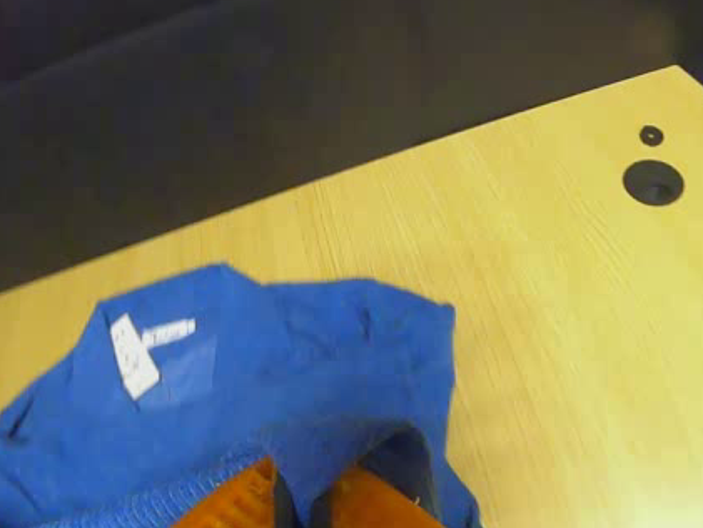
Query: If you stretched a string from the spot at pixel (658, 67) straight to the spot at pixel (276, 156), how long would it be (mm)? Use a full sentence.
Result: Between the spot at pixel (658, 67) and the spot at pixel (276, 156), the distance is 441 millimeters.
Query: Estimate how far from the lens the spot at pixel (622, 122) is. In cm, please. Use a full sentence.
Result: The range from the camera to the spot at pixel (622, 122) is 47.2 centimeters.
